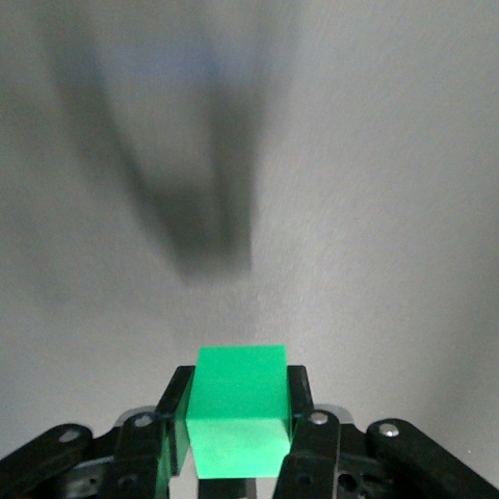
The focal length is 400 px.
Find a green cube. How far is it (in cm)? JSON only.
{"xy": [240, 409], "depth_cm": 13.5}
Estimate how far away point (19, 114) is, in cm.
14.9
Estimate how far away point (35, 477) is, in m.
0.095
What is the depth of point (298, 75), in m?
0.150
